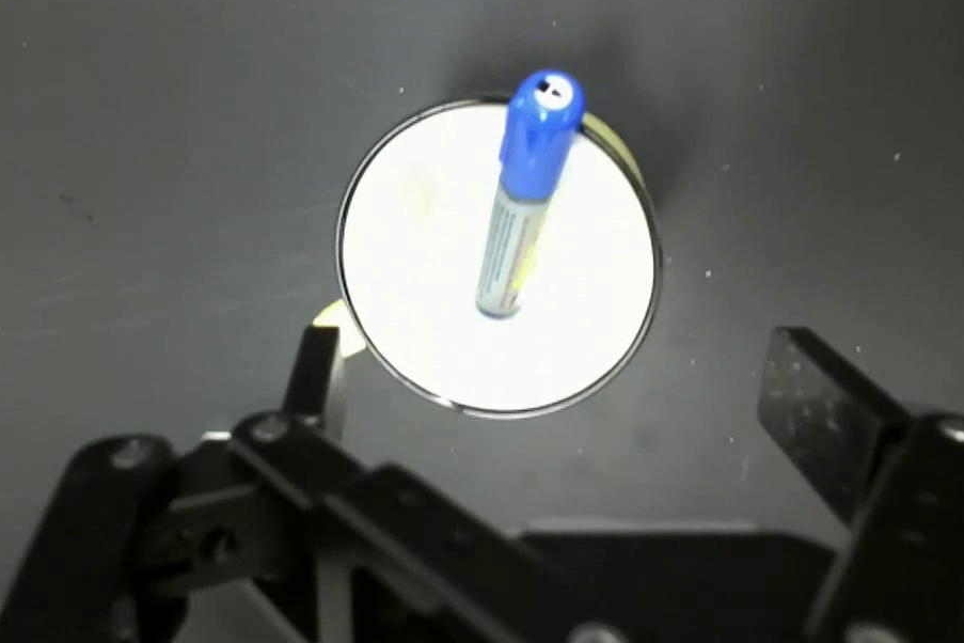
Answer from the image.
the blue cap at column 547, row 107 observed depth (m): 0.19
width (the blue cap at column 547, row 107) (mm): 17
